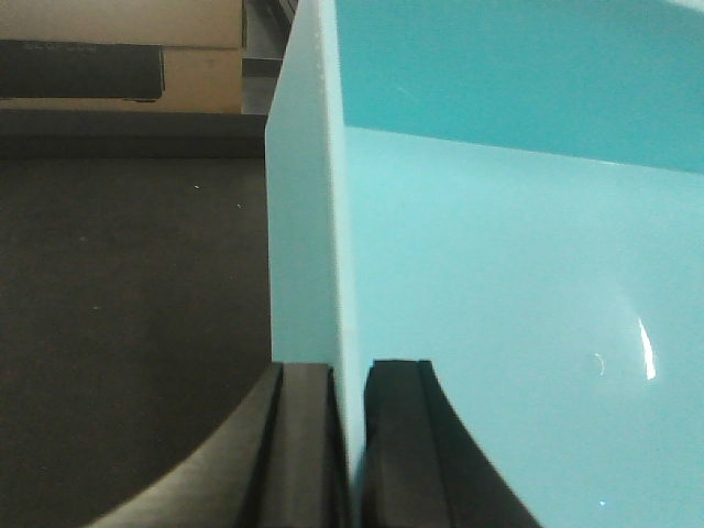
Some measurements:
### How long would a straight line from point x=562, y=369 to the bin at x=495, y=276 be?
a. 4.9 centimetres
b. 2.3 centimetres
a

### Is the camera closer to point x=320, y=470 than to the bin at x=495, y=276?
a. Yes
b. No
a

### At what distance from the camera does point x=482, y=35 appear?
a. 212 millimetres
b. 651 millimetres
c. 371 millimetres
a

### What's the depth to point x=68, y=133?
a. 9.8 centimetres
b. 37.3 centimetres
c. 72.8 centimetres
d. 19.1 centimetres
c

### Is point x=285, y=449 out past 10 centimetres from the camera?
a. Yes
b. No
b

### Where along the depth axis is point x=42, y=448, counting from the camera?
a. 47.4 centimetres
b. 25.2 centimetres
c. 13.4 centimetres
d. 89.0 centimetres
a

